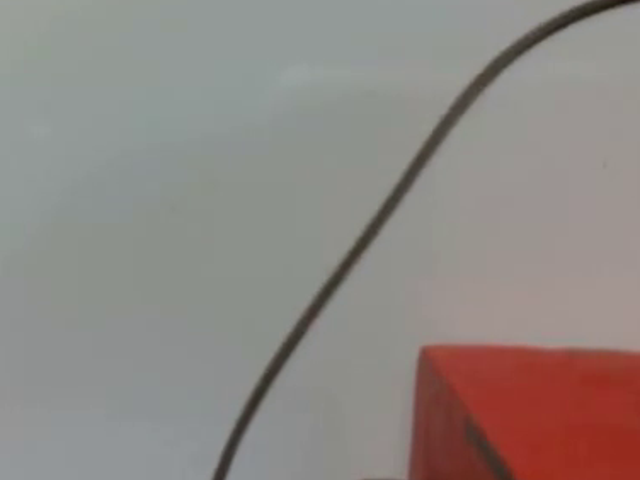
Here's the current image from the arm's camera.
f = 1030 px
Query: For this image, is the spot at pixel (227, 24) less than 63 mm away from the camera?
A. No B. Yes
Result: A
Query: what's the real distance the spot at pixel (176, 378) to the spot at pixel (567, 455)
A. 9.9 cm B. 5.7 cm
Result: B
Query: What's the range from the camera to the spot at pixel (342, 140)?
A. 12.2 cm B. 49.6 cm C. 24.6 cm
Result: A
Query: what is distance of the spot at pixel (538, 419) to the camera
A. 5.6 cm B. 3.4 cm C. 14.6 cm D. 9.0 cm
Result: D
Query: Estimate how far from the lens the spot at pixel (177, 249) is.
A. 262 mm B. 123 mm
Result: B
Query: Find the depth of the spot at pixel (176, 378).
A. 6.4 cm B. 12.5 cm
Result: B
